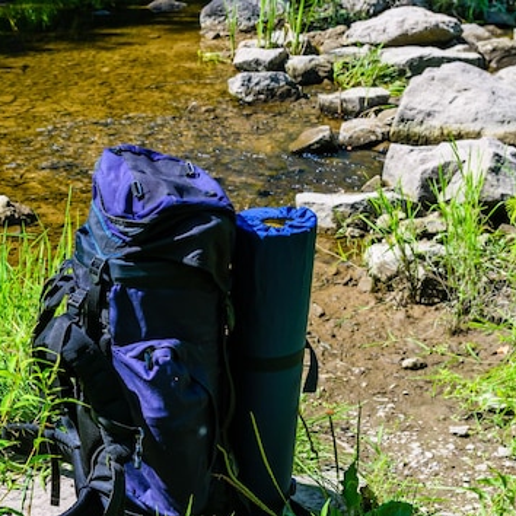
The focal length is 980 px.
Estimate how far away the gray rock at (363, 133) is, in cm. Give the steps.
Edge pixels: (337, 136), (389, 130)
Actual span: about 35.5 cm
Span in the image = sqrt((389 - 337)^2 + (136 - 130)^2) = 52 px
Distance = focal length * actual span / span in the image = 980 * 35.5 / 52 = 669.0 cm
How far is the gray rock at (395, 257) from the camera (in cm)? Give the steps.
Edge pixels: (368, 275), (440, 244)
Actual span: about 35.0 cm
Span in the image = sqrt((440 - 368)^2 + (275 - 244)^2) = 78 px
Distance = focal length * actual span / span in the image = 980 * 35.0 / 78 = 439.7 cm
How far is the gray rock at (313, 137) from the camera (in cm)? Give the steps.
Edge pixels: (289, 146), (336, 142)
Actual span: about 31.5 cm
Span in the image = sqrt((336 - 289)^2 + (146 - 142)^2) = 47 px
Distance = focal length * actual span / span in the image = 980 * 31.5 / 47 = 656.8 cm
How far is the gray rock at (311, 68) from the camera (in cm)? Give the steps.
Edge pixels: (285, 70), (333, 69)
Actual span: about 39.5 cm
Span in the image = sqrt((333 - 285)^2 + (70 - 69)^2) = 48 px
Distance = focal length * actual span / span in the image = 980 * 39.5 / 48 = 806.5 cm
